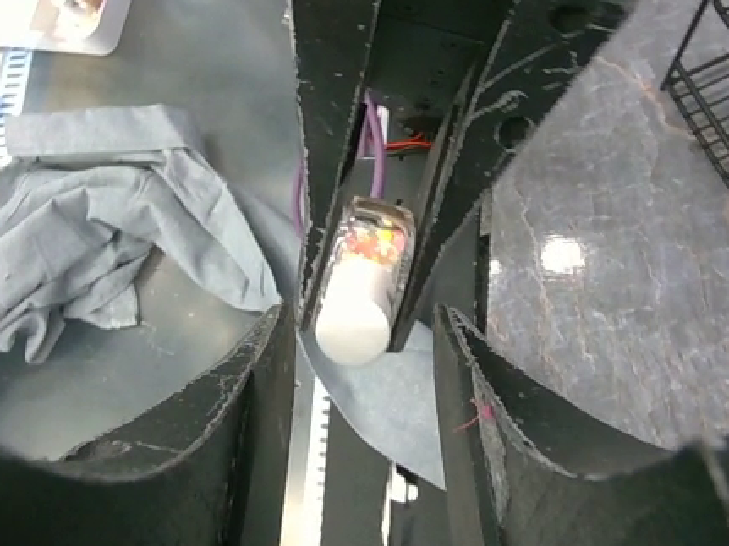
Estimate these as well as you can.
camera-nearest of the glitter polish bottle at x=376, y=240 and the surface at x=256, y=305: The glitter polish bottle at x=376, y=240
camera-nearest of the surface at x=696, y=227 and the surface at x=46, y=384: The surface at x=696, y=227
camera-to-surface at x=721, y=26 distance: 520 mm
